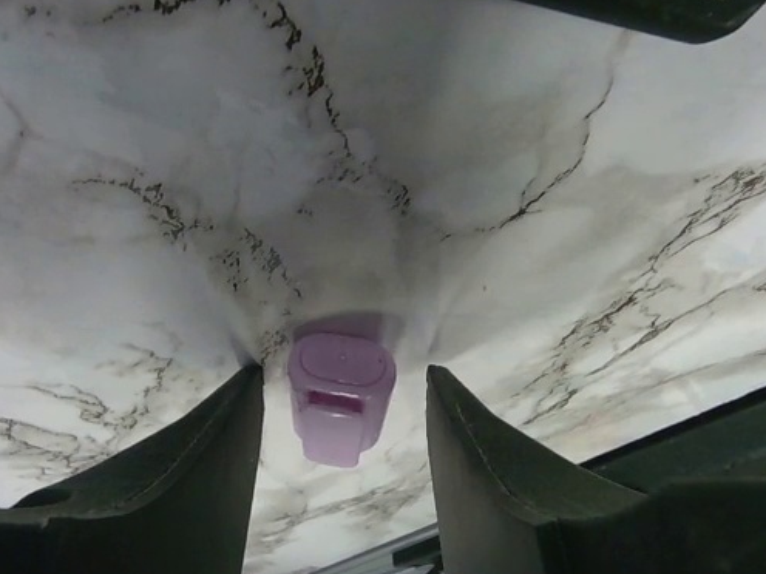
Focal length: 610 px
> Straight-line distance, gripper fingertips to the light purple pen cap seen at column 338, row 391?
About 0.017 meters straight-line.
